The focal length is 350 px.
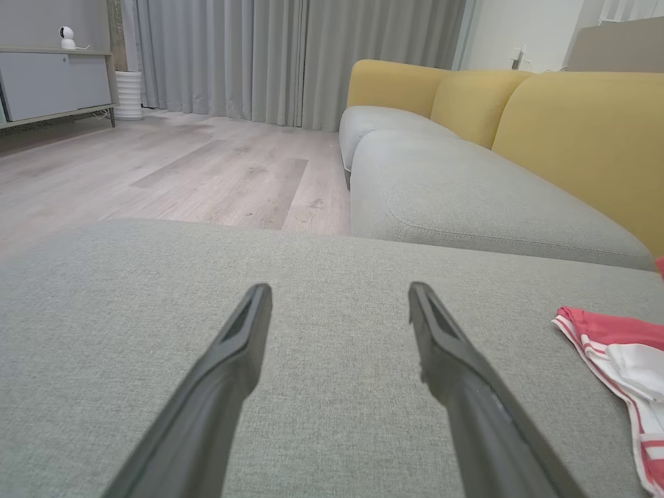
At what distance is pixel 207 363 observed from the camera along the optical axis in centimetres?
7.4

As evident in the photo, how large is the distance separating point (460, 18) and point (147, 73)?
299.7 cm

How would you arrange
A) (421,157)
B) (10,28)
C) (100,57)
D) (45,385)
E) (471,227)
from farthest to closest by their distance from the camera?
(100,57)
(10,28)
(421,157)
(471,227)
(45,385)

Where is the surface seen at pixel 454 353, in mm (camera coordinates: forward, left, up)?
(77, -28, -24)

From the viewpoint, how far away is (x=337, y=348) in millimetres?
246

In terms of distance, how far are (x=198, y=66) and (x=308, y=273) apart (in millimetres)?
3758

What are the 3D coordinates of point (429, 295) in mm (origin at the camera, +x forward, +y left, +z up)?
(98, -28, -13)

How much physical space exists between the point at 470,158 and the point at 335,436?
1.037m

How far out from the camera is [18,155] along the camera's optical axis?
176.0 cm

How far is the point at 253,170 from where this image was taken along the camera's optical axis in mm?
1974

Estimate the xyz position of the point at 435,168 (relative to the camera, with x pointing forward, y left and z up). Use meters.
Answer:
(0.879, -0.261, 0.204)

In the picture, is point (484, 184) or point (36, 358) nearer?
point (36, 358)

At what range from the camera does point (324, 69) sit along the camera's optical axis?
336.8 cm

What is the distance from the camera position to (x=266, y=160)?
221.5cm

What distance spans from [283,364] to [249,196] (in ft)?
4.727

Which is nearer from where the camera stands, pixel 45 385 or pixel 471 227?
pixel 45 385

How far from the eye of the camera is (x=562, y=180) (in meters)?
1.043

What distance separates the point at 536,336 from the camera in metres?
0.275

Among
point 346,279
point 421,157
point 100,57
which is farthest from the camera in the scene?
point 100,57

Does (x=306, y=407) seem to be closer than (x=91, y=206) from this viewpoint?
Yes

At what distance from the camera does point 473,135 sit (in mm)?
1741

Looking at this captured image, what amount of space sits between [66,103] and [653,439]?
2766mm

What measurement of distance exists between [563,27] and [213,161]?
6.296 ft
